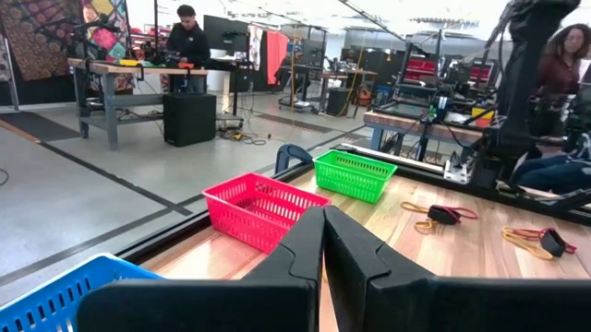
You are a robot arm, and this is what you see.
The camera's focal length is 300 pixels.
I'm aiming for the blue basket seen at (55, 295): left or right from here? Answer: left
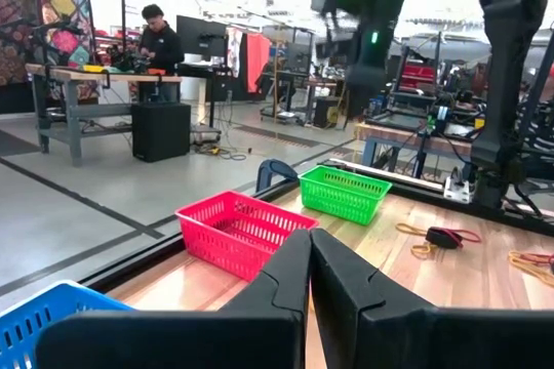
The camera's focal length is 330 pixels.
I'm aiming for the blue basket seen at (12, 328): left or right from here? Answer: left
